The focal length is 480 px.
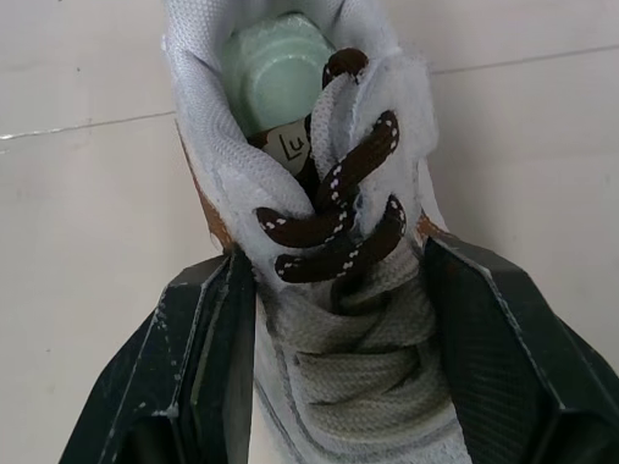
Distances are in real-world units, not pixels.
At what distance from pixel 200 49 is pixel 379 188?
0.151ft

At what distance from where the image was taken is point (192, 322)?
6.7 centimetres

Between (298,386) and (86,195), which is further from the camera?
(86,195)

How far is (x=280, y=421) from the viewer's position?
0.10m

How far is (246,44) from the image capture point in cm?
10.7

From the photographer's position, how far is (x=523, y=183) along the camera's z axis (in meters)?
0.14

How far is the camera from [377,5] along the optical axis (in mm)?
101

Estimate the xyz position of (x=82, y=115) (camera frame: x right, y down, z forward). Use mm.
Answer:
(-81, -42, 166)

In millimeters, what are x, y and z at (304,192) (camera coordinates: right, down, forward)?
(-1, -8, 93)

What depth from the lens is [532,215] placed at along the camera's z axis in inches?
5.25

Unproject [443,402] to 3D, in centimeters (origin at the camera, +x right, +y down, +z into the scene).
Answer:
(2.5, 3.2, 9.0)

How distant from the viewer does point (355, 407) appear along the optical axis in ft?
0.28

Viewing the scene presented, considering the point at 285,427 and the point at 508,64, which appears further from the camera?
the point at 508,64

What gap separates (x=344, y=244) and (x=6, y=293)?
0.409 ft

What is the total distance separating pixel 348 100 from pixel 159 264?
0.276ft

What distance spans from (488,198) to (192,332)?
3.82 inches

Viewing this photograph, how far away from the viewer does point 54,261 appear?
15.2 cm

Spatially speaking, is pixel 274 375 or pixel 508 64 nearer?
pixel 274 375

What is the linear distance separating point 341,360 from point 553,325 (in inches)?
1.54

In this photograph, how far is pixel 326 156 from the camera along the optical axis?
86 mm
